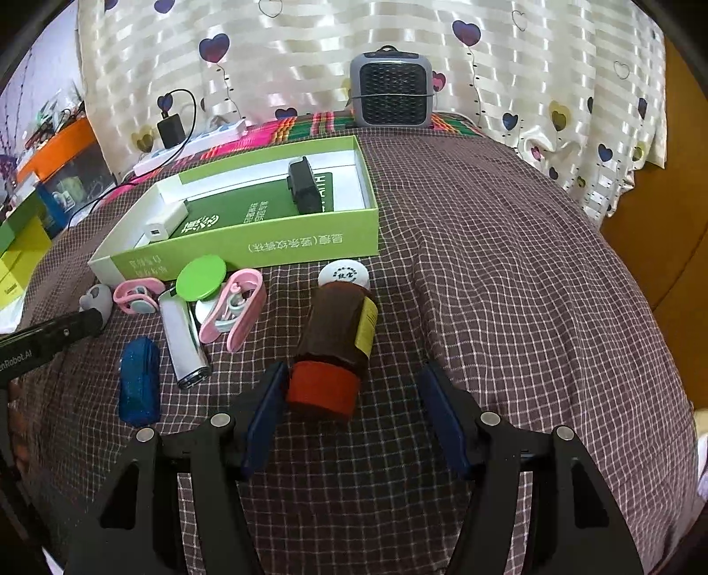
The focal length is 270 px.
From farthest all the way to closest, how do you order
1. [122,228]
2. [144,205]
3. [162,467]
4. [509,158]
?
[509,158] > [144,205] > [122,228] > [162,467]

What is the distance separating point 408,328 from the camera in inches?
5.41

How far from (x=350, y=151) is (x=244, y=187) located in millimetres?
115

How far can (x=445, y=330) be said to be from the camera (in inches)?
5.10

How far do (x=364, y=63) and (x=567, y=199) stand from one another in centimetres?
30.8

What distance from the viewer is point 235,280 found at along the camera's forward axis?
0.14 metres

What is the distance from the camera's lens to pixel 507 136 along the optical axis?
18.58 inches

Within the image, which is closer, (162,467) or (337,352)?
(162,467)

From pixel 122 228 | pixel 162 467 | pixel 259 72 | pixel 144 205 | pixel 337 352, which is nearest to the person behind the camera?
pixel 162 467

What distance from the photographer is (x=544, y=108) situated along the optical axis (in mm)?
392

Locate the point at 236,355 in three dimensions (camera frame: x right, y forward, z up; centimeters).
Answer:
(-6.1, 13.2, -3.1)

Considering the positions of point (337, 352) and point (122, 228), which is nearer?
point (337, 352)

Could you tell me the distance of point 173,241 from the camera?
143mm

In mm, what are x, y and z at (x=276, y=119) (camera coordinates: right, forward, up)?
(-161, 469, 373)

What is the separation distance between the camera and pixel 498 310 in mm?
137

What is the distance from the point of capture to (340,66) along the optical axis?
38.2 centimetres

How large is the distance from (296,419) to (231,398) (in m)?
0.04

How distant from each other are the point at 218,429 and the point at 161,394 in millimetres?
84

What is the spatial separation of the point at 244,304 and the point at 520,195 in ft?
0.89

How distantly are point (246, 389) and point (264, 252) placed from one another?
0.08 meters

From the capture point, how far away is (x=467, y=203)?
21.2cm

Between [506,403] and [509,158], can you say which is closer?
[506,403]

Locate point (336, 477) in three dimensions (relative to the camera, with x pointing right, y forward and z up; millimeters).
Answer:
(-6, 92, -73)
